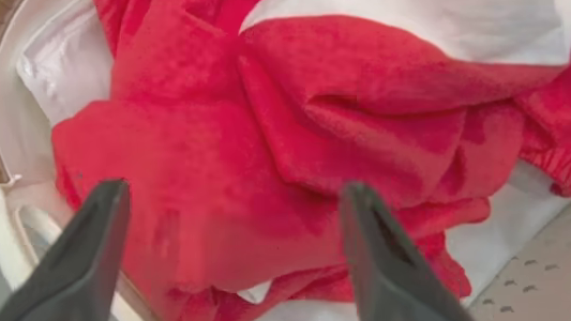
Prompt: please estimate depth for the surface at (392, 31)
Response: 0.174 m from the camera.

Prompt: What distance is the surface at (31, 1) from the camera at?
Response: About 0.187 m.

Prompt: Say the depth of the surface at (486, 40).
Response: That's 0.185 m.

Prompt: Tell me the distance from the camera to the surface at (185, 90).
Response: It's about 0.195 m away.

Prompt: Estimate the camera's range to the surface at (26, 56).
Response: 0.192 m from the camera.

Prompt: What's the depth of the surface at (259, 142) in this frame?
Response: Estimated at 0.190 m.

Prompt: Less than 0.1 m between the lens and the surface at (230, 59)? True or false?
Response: False

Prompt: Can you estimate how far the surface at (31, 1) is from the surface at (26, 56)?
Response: It's about 0.021 m.

